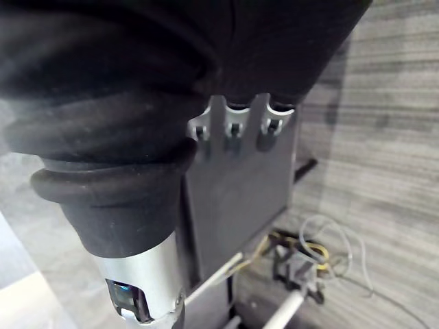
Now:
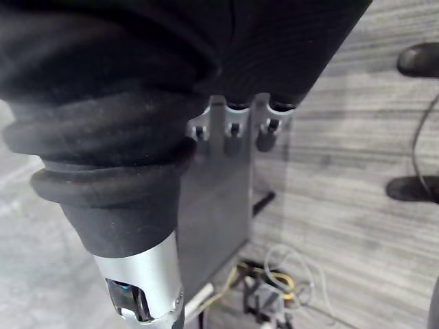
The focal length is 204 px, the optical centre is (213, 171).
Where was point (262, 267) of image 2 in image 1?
[296, 237]
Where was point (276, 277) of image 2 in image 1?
[310, 247]
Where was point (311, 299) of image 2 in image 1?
[348, 270]
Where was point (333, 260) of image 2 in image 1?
[378, 233]
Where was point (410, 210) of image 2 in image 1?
out of view
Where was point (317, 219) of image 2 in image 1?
[365, 189]
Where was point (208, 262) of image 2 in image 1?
[249, 224]
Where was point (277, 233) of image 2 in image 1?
[315, 203]
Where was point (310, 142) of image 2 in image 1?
[365, 100]
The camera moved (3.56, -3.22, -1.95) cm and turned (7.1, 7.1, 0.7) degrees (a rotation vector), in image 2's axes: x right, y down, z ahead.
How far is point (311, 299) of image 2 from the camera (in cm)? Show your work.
Same point in image 1: (348, 270)
Lens distortion: small
With the camera's turn undone = (348, 270) rotated by (-7.1, -7.1, -0.7) degrees = (323, 293)
Disparity in x = 323 - 311 = 12 px
Pixels from centre = 323 - 213 = 110 px
Depth = (focal length * move right - pixels from centre * move ahead) / disparity = (204 * 3.56 - 110 * (-1.95)) / 12 = (726.24 - (-214.5)) / 12 = 940.74 / 12 = 78.4 cm
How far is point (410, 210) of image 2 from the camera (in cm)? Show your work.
Same point in image 1: out of view, so can't triangulate
Depth by eye: about 51.8 cm
